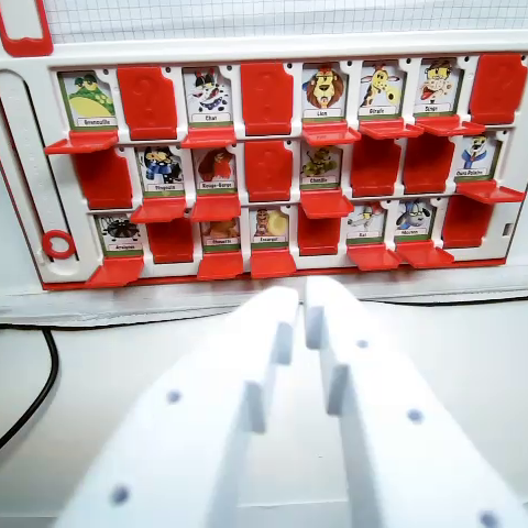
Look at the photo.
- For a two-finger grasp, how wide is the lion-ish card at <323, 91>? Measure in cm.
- 2.4 centimetres
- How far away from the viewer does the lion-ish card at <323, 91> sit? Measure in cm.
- 21.3 centimetres
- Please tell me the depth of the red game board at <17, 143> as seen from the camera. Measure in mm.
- 211 millimetres
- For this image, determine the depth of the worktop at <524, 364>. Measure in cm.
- 26.6 centimetres
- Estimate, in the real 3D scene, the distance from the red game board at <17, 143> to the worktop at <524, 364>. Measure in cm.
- 35.1 centimetres
